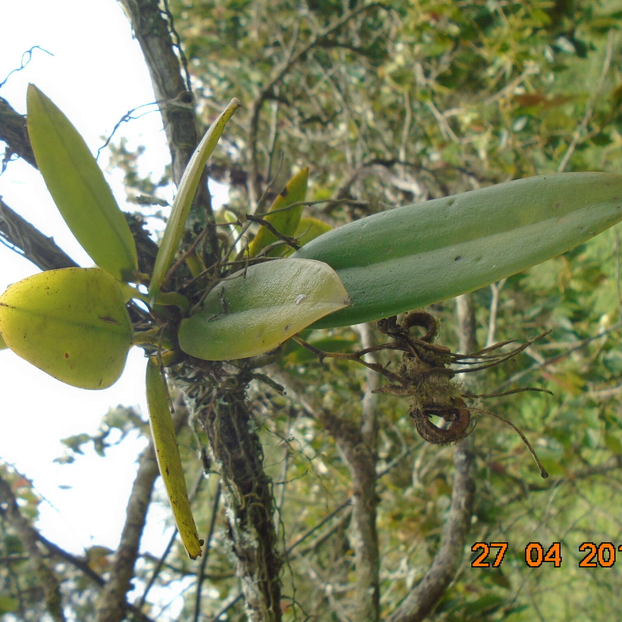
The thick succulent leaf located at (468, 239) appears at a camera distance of 0.228 metres.
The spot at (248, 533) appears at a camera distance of 0.293 metres.
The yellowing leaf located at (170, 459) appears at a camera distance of 0.242 metres.
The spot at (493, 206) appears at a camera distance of 0.228 metres.
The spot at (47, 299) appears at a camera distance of 0.226 metres.
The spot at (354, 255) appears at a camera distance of 0.245 metres.
